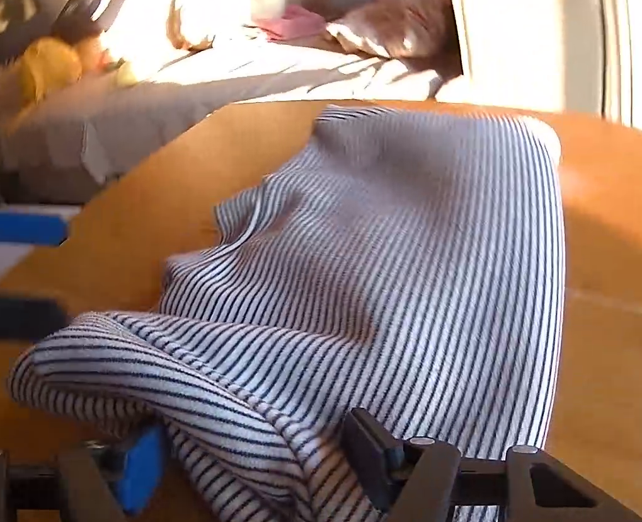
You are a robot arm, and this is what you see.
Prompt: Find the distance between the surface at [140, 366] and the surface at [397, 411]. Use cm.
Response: 8.7

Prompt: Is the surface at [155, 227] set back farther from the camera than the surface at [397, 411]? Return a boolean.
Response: True

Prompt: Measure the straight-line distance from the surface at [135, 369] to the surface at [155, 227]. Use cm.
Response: 26.1

